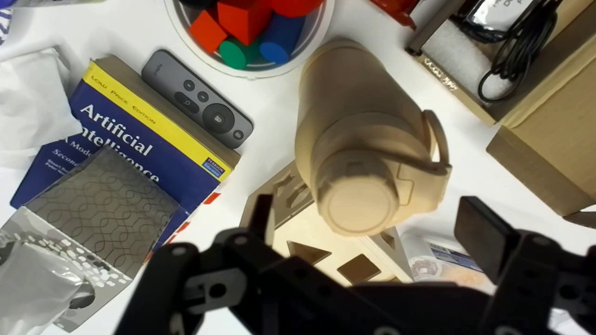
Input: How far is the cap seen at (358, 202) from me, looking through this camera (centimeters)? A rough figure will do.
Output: 17 cm
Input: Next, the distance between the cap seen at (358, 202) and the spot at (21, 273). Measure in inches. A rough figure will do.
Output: 12 in
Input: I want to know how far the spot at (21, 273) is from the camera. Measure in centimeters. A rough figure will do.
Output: 29 cm
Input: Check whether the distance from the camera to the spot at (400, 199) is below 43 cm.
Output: yes
